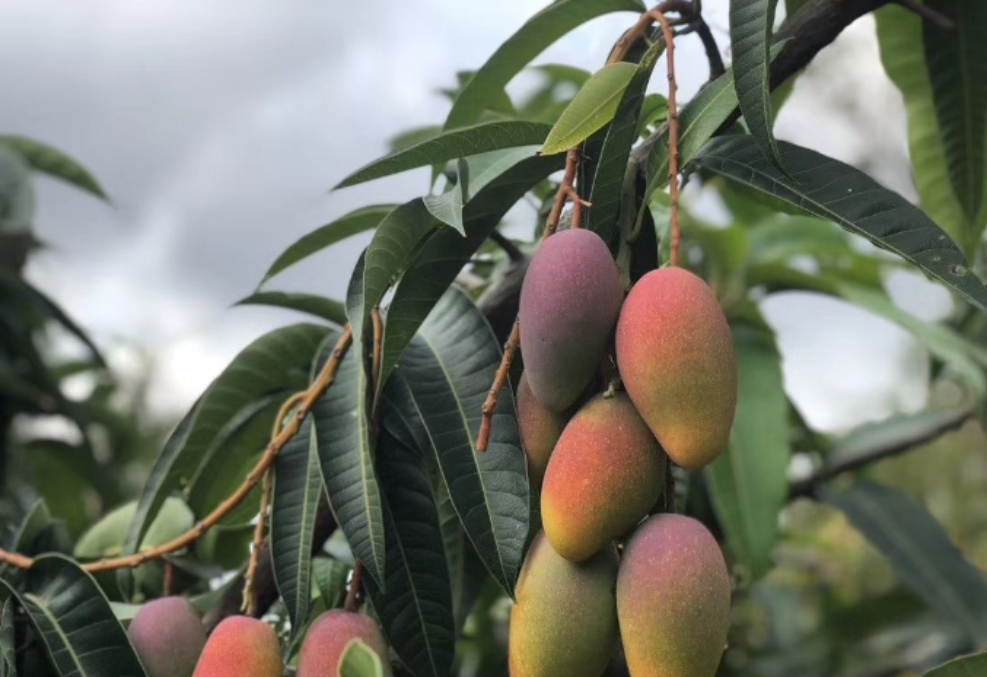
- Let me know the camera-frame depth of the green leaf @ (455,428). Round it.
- Approximately 112 cm.
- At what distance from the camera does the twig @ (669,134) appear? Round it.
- 100 cm from the camera.
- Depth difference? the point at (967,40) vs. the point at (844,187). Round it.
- My estimate is 33 cm.
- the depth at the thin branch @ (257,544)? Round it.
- 114 cm from the camera.
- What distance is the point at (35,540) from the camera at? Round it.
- Looks like 135 cm.
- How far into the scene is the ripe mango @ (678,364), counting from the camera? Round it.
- That's 92 cm.
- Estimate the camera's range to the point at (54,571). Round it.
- The depth is 117 cm.
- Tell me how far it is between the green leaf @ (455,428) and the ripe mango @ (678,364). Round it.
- Around 23 cm, point to point.
